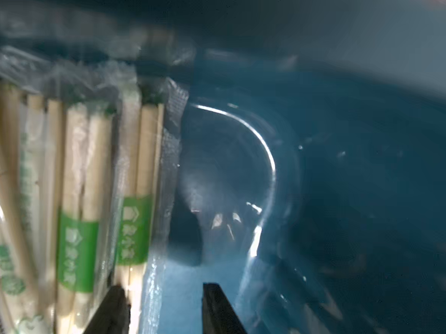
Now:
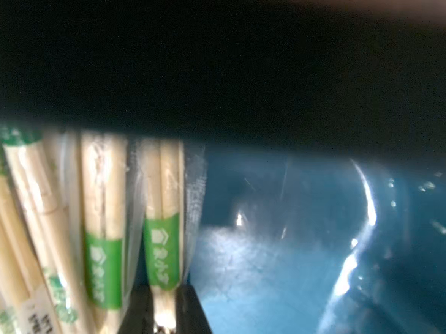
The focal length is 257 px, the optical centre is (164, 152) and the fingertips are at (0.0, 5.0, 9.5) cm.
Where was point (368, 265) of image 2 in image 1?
[273, 226]
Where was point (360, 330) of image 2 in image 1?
[269, 284]
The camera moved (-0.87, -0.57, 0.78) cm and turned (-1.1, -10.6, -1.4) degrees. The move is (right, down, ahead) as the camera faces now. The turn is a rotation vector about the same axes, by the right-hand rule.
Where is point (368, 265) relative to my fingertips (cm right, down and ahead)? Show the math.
Same point in image 1: (273, 226)
Lens distortion: small
Without the rotation = (273, 226) rotated by (1.1, 10.6, 1.4) degrees = (332, 232)
Disparity in x = 332 − 368 = -36 px
Pixels from centre = 332 − 164 = 168 px
Depth = (focal length × move right − pixels from centre × move ahead) / disparity = (257 × (-0.87) − 168 × 0.78) / (-36) = (-223.59 − 131.04) / (-36) = -354.63 / (-36) = 9.9 cm
Right of the camera ≈ 7.9 cm
Down from the camera ≈ 4.1 cm
Offset = (right, down, depth) − fingertips = (7.9, 4.1, 9.9) − (0.0, 5.0, 9.5) = (7.9, -0.9, 0.4) cm
Between the fingers? no
